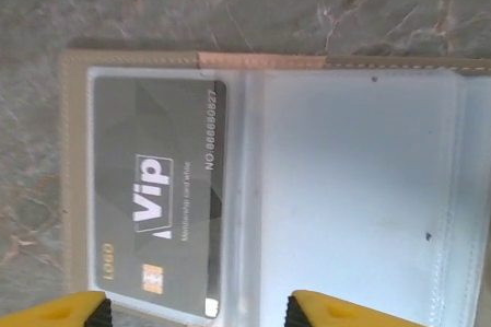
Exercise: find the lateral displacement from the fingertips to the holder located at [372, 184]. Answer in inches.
2.0 inches right
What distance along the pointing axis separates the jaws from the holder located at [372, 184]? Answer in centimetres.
3.9 centimetres
